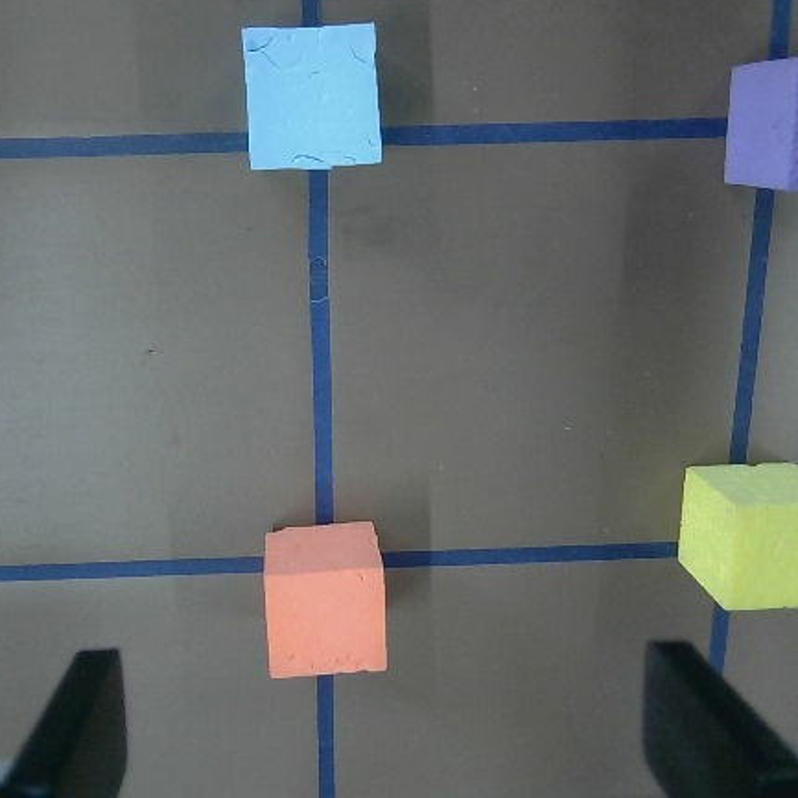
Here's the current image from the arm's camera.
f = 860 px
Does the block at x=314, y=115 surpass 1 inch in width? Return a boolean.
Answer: True
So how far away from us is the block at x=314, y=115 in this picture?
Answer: 380 millimetres from the camera.
